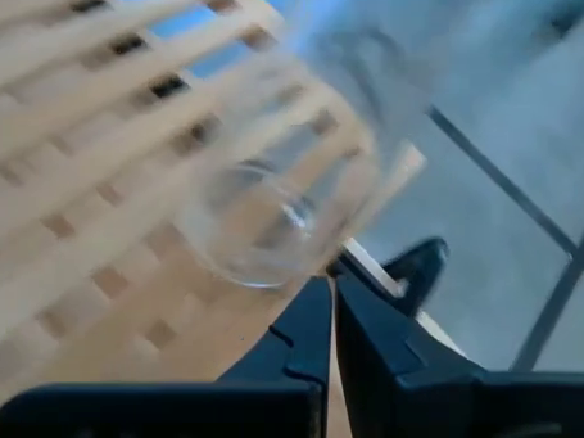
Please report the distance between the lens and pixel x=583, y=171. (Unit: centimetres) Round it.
Approximately 192 cm.
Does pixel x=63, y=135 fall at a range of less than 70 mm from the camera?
No.
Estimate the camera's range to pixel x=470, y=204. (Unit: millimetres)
Approximately 1618 mm.
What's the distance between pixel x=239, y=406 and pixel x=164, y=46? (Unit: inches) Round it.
Approximately 7 in.
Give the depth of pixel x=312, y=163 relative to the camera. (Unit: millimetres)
Approximately 178 mm.
